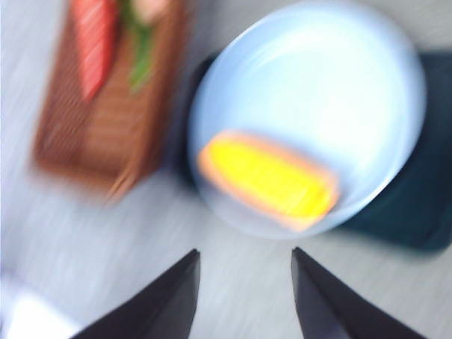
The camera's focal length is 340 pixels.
What is the fingertip distance to the basket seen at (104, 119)? Use a full sentence. -> The gap between the jaw tips and the basket is about 38 cm.
